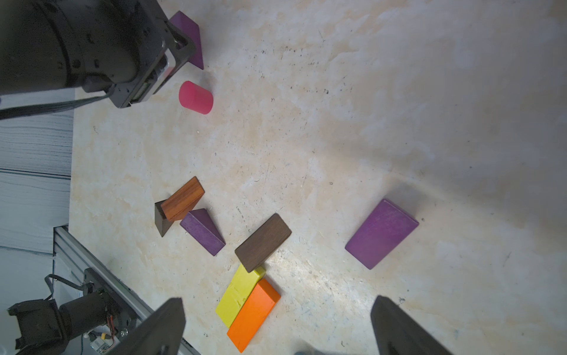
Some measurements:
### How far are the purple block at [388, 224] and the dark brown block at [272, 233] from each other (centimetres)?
11.7 centimetres

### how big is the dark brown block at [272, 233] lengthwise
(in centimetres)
6.5 centimetres

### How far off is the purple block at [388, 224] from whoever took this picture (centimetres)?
15.8 centimetres

